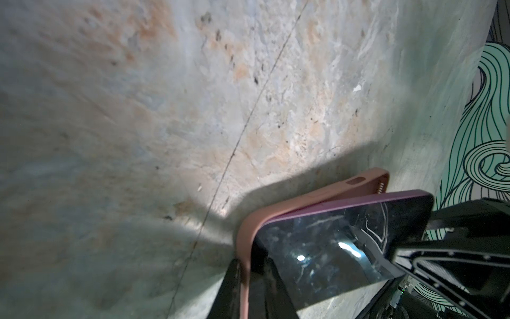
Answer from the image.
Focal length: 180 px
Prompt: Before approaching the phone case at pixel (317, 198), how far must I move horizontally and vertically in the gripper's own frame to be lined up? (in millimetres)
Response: 42 millimetres right, then 21 millimetres up.

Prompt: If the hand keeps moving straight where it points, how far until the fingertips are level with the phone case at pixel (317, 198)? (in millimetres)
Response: About 27 millimetres.

